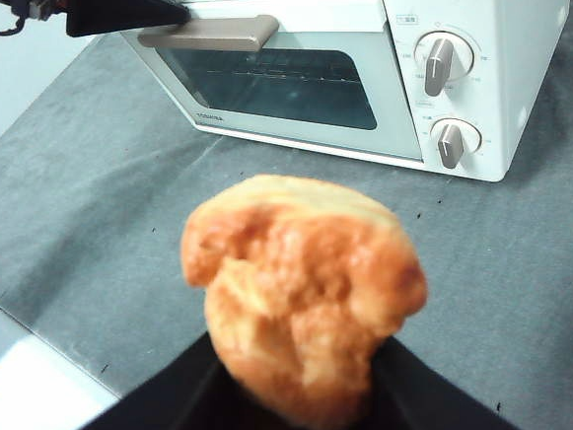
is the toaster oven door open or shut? shut
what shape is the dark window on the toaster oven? rounded rectangle
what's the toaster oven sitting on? a grey fabric-like surface
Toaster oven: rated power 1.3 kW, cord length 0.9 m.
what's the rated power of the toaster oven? 1.3 kW
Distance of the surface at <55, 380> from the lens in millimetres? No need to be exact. about 456 mm
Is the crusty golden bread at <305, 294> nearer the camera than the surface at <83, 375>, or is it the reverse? the crusty golden bread at <305, 294>
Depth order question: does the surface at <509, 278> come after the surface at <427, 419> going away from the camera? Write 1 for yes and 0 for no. 1
